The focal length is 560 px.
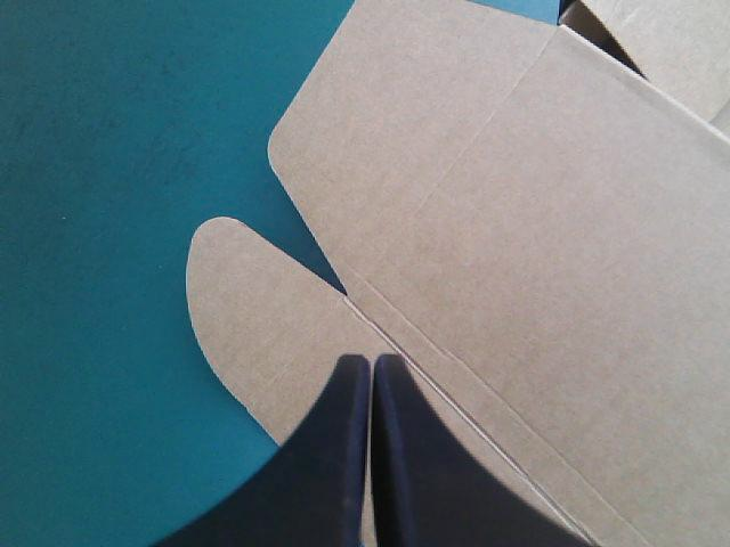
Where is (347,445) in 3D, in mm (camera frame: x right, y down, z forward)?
(-2, 29, 83)

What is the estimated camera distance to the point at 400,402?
0.315 ft

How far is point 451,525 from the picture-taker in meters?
0.063

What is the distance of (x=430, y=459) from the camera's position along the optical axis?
80 millimetres

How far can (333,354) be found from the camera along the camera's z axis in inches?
11.90

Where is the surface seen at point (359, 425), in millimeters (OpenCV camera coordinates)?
(-1, 29, 91)

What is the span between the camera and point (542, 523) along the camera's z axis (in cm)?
6.4

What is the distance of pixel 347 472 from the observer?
76 millimetres

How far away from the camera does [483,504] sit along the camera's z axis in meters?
0.068

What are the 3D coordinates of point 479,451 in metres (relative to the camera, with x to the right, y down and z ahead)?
(0.057, 0.101, 0.278)

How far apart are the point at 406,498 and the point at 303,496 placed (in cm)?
1.3

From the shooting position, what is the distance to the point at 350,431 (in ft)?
0.286

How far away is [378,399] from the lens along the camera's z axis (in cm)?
10.0
